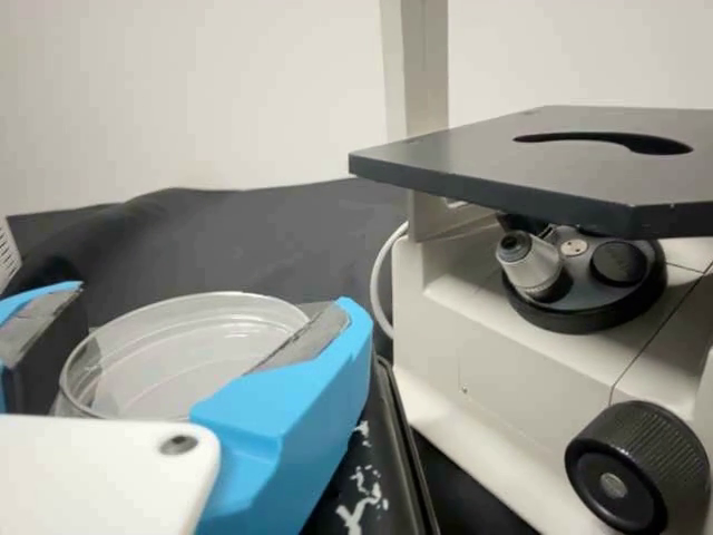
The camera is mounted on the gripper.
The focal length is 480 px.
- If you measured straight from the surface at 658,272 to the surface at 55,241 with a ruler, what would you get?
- Roughly 680 mm.
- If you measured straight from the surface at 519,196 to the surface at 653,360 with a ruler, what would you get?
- Roughly 102 mm.
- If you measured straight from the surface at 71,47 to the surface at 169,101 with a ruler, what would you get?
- Roughly 191 mm.
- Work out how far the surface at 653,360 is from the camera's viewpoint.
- 214 mm, roughly.
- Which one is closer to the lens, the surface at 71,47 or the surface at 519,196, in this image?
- The surface at 519,196 sits closer.
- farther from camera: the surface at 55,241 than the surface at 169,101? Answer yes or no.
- no
